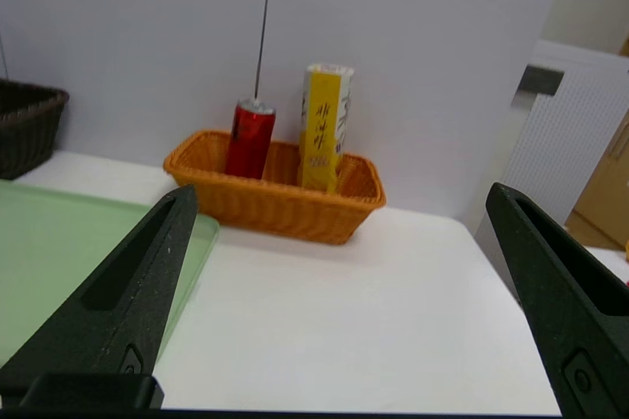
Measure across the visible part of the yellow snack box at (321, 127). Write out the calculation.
Physical size ≈ 6.3 cm
Edges: (301, 125), (345, 130)
Apparent size = sqrt((345 - 301)^2 + (130 - 125)^2) = 44 px
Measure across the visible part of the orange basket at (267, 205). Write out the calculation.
Physical size ≈ 27.7 cm
Edges: (164, 165), (379, 207)
Apparent size = sqrt((379 - 164)^2 + (207 - 165)^2) = 219 px
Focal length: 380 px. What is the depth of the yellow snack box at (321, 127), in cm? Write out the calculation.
Distance = focal length * physical size / apparent size = 380 * 6.3 / 44 = 54.4 cm
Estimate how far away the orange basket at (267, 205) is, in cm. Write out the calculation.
Distance = focal length * physical size / apparent size = 380 * 27.7 / 219 = 48.1 cm
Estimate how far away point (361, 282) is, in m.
0.496
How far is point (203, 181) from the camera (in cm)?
46.7
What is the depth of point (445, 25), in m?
0.562
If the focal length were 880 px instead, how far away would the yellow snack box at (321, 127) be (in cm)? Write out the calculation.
Distance = focal length * physical size / apparent size = 880 * 6.3 / 44 = 126.0 cm
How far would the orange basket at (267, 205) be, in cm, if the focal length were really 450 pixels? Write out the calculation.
Distance = focal length * physical size / apparent size = 450 * 27.7 / 219 = 56.9 cm
